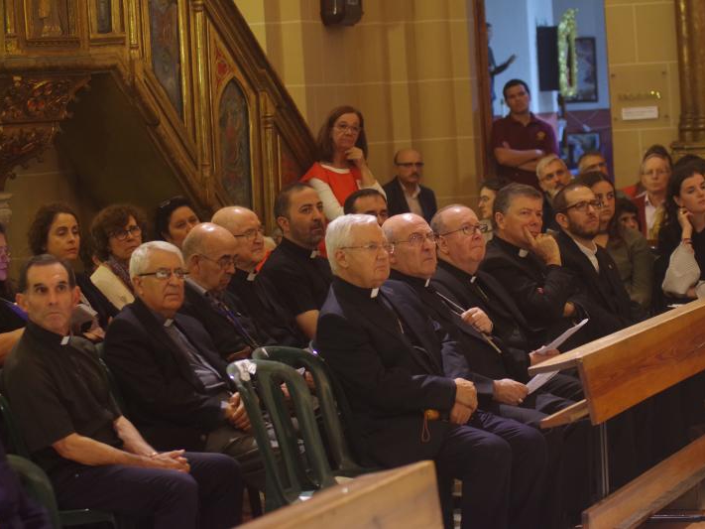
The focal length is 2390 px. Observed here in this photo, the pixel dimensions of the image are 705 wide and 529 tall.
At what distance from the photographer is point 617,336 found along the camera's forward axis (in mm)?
8398

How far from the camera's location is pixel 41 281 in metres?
7.82

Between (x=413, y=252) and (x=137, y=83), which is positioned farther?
(x=137, y=83)

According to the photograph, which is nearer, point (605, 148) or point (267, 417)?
point (267, 417)

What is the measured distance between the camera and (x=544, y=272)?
444 inches

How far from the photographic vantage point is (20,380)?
7.56m

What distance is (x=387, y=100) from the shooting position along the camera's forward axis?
18.3 meters

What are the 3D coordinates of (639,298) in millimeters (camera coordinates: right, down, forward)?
(1540, 181, 12851)

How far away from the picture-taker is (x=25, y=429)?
297 inches

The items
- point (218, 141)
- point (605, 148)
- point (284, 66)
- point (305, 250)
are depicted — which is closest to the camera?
point (305, 250)

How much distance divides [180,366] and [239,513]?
69 centimetres

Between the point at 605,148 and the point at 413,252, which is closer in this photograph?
the point at 413,252

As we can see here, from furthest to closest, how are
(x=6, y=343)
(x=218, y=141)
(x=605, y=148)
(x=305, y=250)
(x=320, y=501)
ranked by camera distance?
(x=605, y=148)
(x=218, y=141)
(x=305, y=250)
(x=6, y=343)
(x=320, y=501)

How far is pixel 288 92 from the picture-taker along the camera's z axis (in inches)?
599

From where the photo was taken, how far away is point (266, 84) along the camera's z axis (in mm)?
14561

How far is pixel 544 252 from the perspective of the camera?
444 inches

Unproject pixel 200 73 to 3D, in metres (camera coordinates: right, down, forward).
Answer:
(-0.86, -1.08, 13.61)

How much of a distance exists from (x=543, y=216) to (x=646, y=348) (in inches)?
256

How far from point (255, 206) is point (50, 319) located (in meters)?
6.70

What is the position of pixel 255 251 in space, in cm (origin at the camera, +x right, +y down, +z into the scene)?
(-44, -6, 1083)

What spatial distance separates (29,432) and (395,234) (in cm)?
256

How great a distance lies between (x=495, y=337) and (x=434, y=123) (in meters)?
8.50

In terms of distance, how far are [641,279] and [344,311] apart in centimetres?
458
